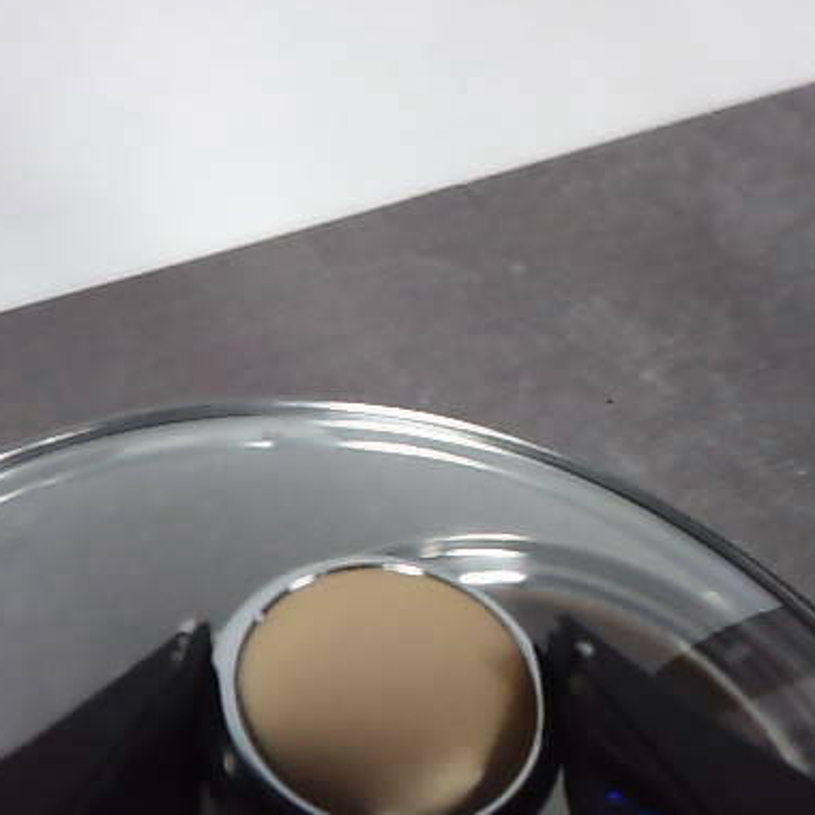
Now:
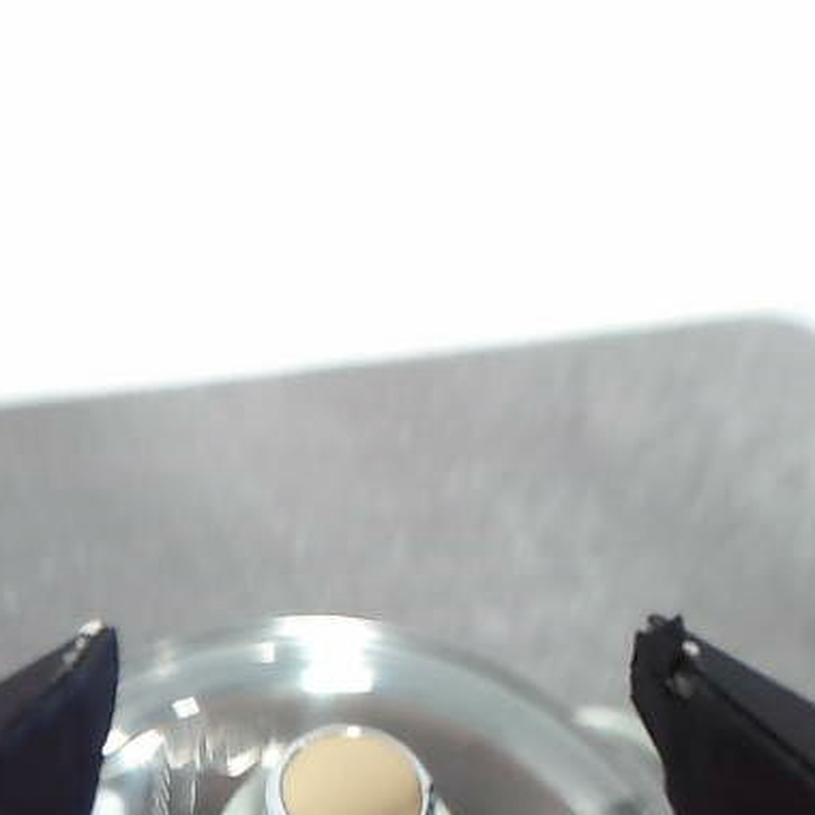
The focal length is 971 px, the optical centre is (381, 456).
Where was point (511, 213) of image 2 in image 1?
out of view
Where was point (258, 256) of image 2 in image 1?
[344, 91]
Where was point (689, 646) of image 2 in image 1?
on the gripper
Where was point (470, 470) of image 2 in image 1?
[590, 298]
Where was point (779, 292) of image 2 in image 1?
out of view
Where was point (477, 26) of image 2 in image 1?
out of view
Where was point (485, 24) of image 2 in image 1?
out of view
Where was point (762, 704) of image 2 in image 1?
on the gripper
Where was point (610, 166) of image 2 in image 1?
out of view
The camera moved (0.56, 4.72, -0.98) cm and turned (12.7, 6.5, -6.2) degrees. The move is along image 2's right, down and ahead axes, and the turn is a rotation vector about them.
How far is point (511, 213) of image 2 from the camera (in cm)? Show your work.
Match in image 1: out of view, so can't triangulate
Estimated depth ≈ 88.1 cm
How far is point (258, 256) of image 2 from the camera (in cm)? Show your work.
Match in image 1: (344, 91)
Lens distortion: small
With the camera's turn undone = (344, 91) rotated by (-12.7, -6.5, 6.2) degrees = (264, 312)
Disparity in y = 312 - 256 = 56 px
Pixels from centre = 312 - 456 = -144 px
Depth = (focal length × move down - pixels from centre × move ahead) / disparity = (971 × 4.72 - (-144) × (-0.98)) / 56 = (4583.12 - 141.12) / 56 = 4442 / 56 = 79.3 cm
